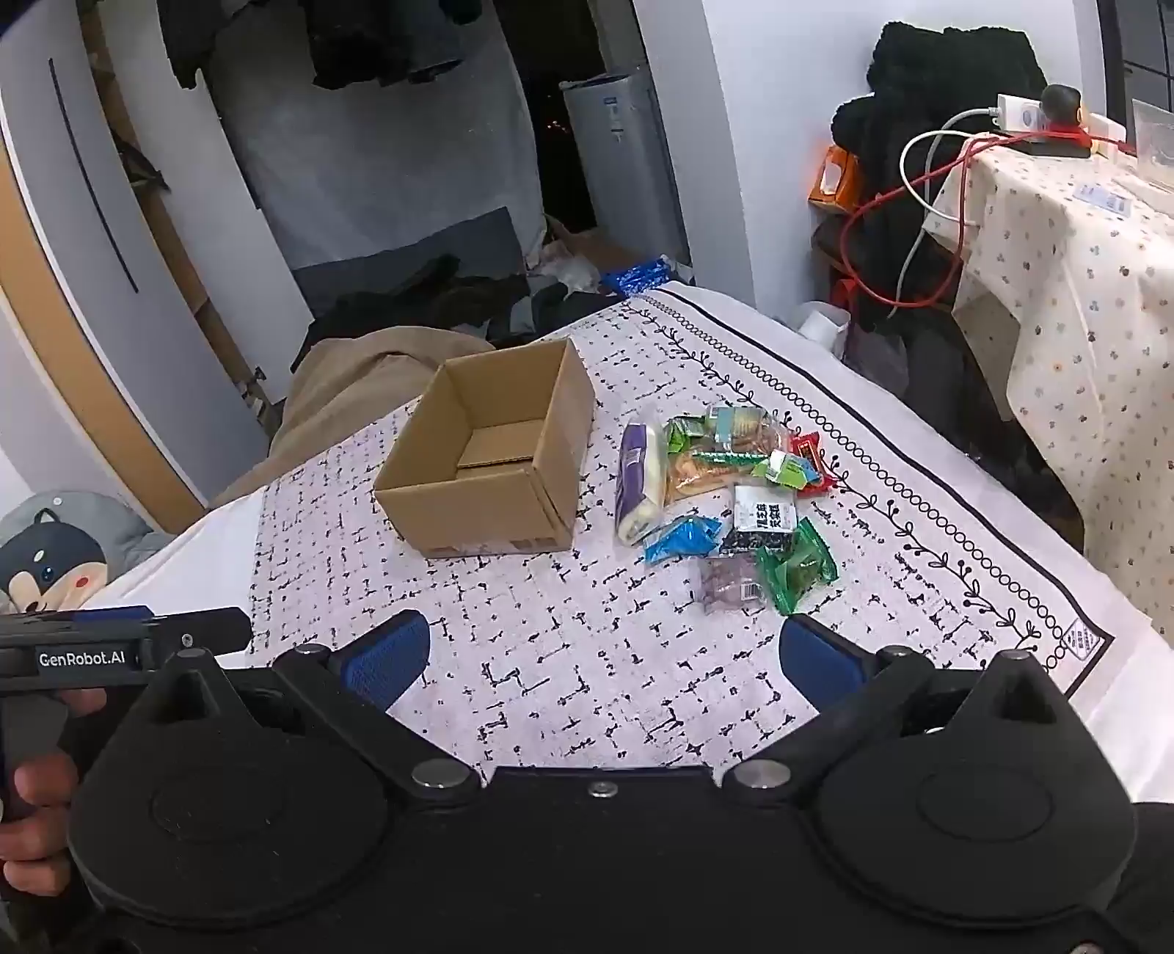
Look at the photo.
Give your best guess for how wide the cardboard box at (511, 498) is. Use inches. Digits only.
7.1
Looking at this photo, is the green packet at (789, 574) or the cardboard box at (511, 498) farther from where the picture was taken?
cardboard box
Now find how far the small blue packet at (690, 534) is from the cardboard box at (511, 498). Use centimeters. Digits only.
13.8
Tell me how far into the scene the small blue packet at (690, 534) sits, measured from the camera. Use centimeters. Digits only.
40.8
